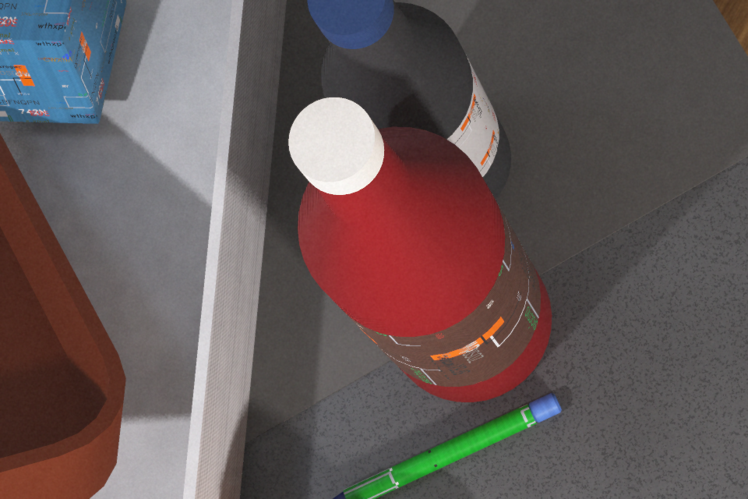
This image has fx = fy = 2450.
distance between the spot at pixel (683, 339) and the bottle at (411, 77) = 20.9 cm
the bottle at (411, 77) camera depth = 97.4 cm
the spot at pixel (351, 226) range from camera = 89.1 cm
est. distance the spot at pixel (510, 348) to the spot at pixel (351, 226) = 18.1 cm
